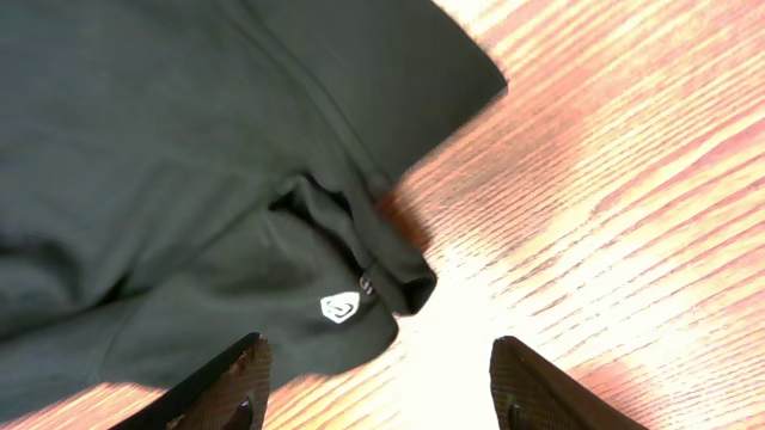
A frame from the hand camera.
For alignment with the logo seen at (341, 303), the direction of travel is left.
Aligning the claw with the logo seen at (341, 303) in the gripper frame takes 21 millimetres to the left and 62 millimetres down.
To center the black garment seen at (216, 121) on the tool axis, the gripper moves 83 millimetres to the left and 32 millimetres up.
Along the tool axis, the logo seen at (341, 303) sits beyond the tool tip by 100 millimetres.
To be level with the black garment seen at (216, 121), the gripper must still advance 125 millimetres.
